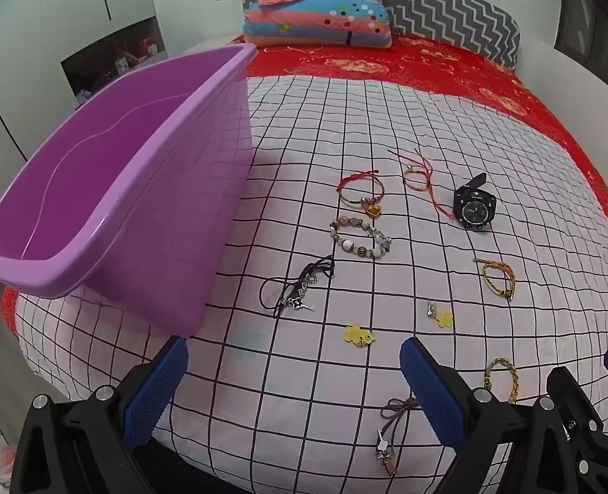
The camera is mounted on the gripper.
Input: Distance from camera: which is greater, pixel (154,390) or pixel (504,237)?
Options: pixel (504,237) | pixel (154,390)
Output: pixel (504,237)
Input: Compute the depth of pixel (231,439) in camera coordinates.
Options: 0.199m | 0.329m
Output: 0.199m
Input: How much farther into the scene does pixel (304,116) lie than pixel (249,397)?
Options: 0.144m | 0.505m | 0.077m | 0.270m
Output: 0.270m
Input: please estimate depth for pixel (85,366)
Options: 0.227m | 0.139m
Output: 0.227m
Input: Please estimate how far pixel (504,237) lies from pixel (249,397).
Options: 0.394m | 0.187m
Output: 0.394m
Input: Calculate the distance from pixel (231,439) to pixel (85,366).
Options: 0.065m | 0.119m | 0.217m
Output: 0.217m
